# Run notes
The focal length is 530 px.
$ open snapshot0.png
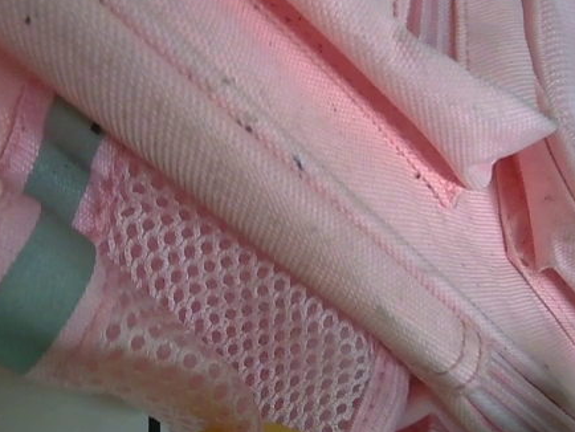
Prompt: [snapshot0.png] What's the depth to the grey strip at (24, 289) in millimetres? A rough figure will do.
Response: Approximately 63 mm

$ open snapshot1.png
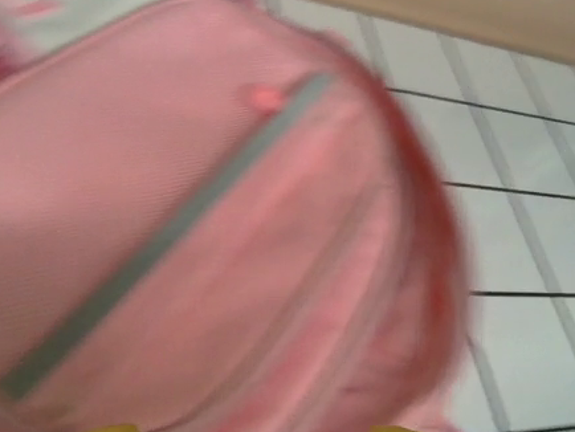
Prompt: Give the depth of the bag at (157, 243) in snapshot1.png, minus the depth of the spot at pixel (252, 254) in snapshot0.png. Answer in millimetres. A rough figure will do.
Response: 108 mm

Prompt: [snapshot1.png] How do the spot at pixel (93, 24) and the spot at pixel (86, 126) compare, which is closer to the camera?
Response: The spot at pixel (86, 126)

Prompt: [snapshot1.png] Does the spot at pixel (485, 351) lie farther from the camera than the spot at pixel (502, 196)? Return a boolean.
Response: False

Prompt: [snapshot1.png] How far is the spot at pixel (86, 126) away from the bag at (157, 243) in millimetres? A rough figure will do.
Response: Approximately 62 mm

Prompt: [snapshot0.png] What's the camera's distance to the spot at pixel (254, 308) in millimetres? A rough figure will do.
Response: Approximately 87 mm

